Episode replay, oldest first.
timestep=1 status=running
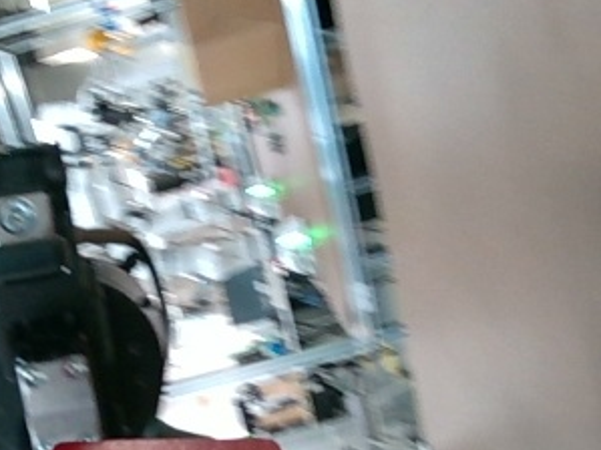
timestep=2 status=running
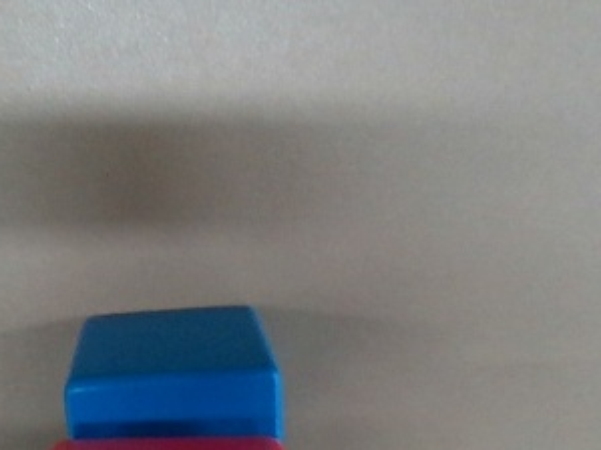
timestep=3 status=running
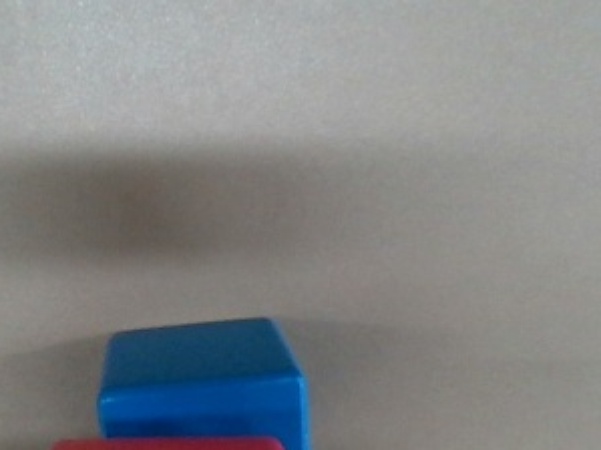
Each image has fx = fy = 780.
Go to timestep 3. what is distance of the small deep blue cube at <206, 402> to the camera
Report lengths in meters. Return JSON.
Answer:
{"answer_m": 0.180}
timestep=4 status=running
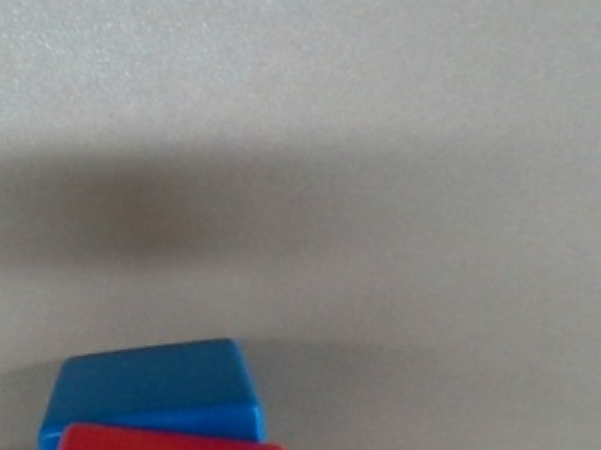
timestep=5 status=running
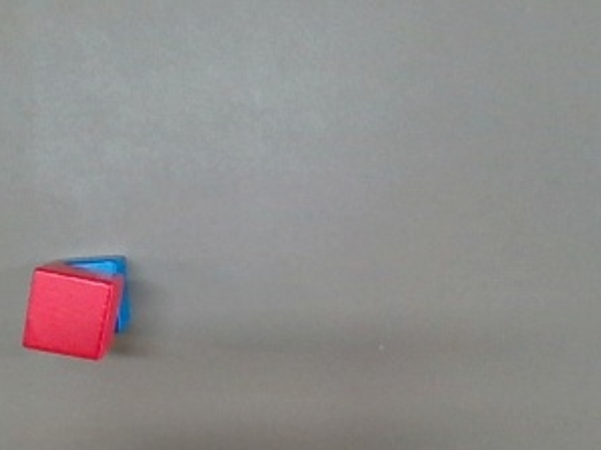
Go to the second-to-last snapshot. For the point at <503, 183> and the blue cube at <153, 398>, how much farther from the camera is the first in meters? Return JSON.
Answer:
{"answer_m": 0.046}
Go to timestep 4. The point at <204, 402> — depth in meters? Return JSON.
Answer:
{"answer_m": 0.171}
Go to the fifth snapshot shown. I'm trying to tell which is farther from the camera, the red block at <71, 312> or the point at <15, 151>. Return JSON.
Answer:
{"answer": "point at <15, 151>"}
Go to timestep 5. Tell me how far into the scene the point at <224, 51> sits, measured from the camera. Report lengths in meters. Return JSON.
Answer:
{"answer_m": 0.553}
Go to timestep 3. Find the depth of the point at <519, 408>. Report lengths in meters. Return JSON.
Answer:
{"answer_m": 0.247}
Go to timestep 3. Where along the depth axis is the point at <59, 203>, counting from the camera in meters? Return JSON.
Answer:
{"answer_m": 0.212}
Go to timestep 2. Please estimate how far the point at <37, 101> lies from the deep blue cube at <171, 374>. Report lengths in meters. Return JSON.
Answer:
{"answer_m": 0.081}
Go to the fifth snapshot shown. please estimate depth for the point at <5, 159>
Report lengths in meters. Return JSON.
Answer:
{"answer_m": 0.540}
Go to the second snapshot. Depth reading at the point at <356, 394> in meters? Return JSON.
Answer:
{"answer_m": 0.231}
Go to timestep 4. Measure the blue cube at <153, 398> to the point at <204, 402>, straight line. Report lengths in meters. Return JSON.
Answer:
{"answer_m": 0.013}
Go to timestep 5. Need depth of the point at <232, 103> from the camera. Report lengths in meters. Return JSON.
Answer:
{"answer_m": 0.555}
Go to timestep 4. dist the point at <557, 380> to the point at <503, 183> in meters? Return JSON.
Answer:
{"answer_m": 0.062}
